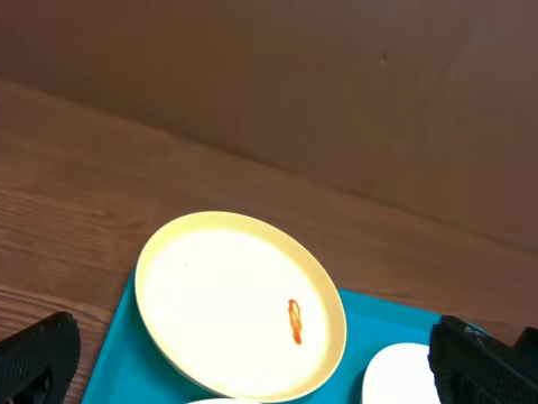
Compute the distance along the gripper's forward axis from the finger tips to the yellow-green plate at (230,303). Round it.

17 cm

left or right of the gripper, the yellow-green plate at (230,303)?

left

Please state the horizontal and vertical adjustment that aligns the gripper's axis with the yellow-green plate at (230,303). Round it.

2 cm to the left and 14 cm down

